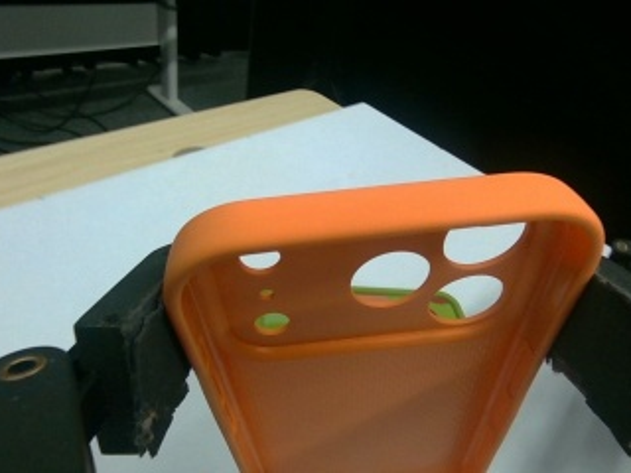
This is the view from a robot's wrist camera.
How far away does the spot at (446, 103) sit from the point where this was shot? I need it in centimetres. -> 102.2
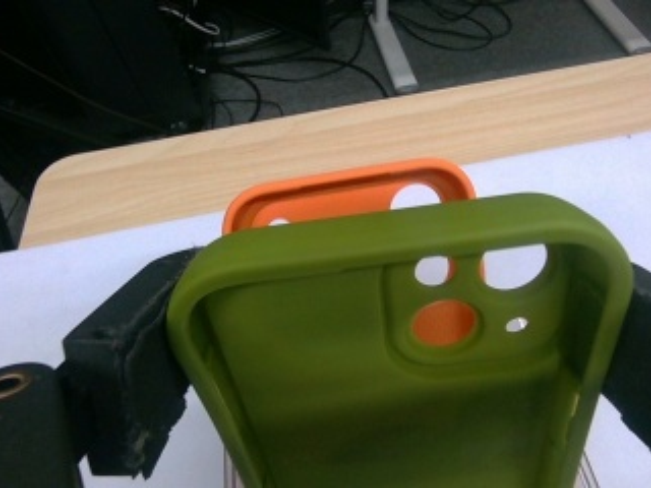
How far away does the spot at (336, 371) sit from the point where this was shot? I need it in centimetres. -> 8.5
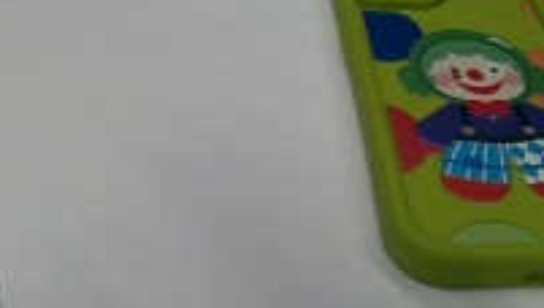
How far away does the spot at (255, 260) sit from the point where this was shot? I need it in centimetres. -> 15.7
